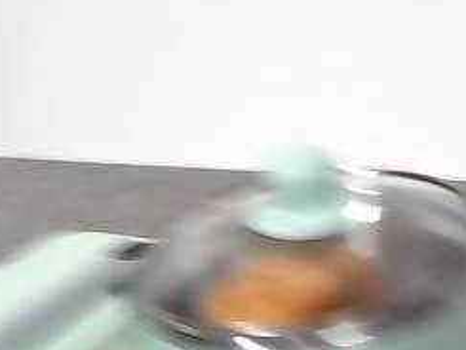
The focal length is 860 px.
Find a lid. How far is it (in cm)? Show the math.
Location: (326, 255)
Edges: (151, 317), (458, 192)
Apparent span = √((458 − 151)² + (317 − 192)²) = 331 px
Physical span ≈ 15.0 cm
Distance from the camera = focal length × physical span ÷ apparent span = 860 × 15.0 ÷ 331 = 39.0 cm
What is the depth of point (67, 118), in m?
1.013
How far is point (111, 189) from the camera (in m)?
0.927
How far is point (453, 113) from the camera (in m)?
0.780
